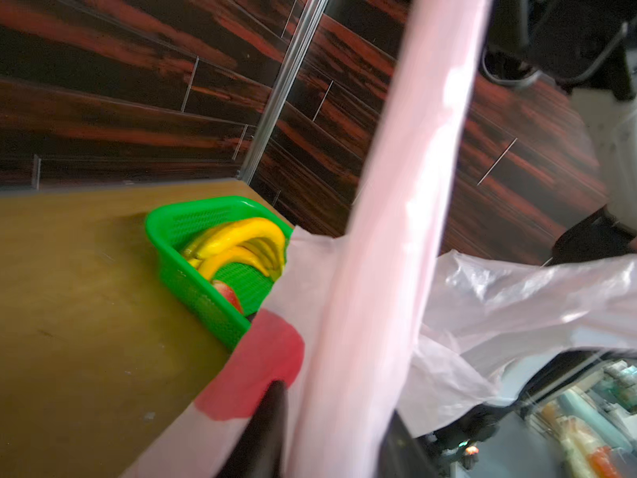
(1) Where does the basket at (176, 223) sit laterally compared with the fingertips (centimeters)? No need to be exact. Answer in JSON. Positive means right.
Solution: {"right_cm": -23}
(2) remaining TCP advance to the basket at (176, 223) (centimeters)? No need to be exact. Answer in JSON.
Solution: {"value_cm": 34}
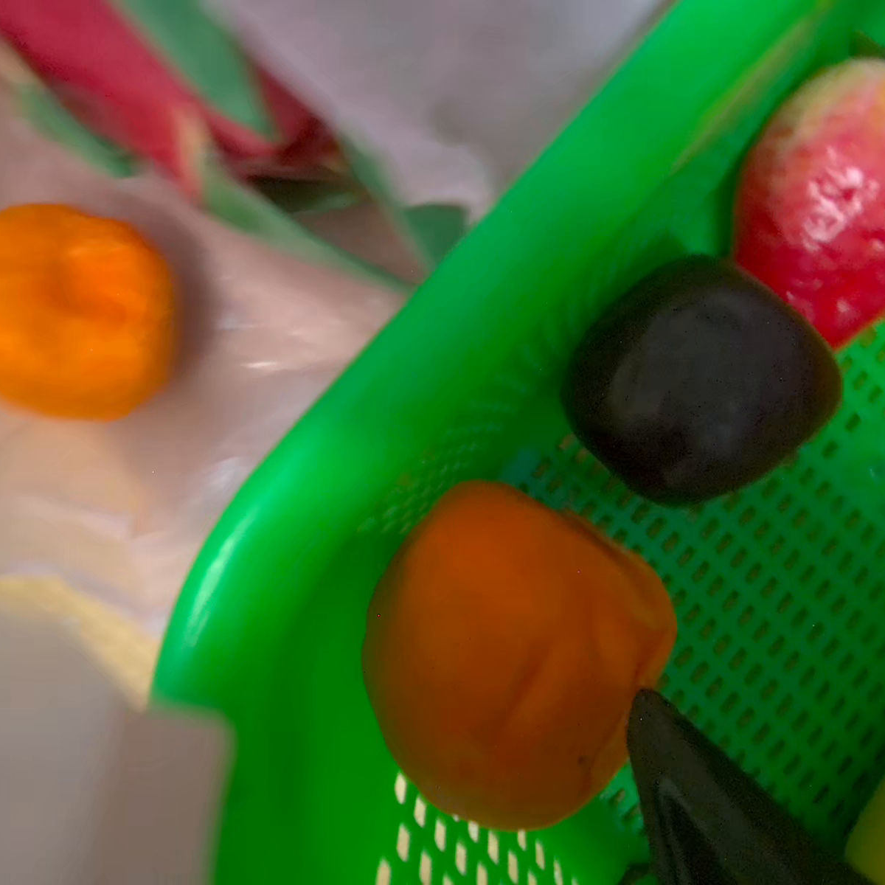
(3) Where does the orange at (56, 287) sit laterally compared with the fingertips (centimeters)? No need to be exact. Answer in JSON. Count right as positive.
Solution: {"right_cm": -9}
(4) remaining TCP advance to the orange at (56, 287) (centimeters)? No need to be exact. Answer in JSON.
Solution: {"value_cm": 8}
